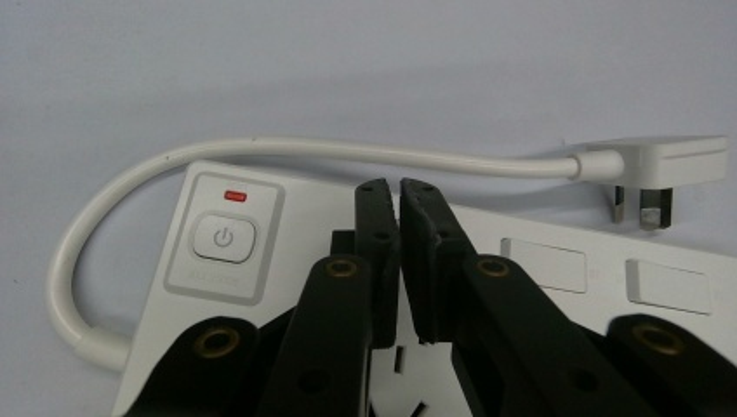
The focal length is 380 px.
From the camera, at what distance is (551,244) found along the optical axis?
0.126m

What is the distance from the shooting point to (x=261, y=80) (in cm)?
16.0

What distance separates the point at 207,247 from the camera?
0.113 metres

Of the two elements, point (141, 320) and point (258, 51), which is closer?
point (141, 320)

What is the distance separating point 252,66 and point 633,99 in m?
0.176

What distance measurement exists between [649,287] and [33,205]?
21.6cm

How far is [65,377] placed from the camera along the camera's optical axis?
4.80 inches

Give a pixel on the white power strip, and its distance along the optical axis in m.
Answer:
(287, 261), 0.115 m

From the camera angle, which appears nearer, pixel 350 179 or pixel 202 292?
pixel 202 292

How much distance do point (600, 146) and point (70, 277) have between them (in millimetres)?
198

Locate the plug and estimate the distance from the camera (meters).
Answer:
[666,171], 0.129 meters

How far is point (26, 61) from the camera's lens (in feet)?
0.498

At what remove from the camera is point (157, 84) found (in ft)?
0.508

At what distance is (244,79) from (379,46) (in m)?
0.062

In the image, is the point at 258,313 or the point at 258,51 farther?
the point at 258,51

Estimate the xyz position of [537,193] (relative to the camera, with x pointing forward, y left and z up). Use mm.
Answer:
(158, -71, 6)

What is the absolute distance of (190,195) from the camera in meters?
0.118

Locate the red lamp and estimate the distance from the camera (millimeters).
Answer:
[233,197], 118 millimeters

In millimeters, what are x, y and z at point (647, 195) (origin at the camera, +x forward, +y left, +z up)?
(140, -105, 5)

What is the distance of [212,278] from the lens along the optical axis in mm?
111
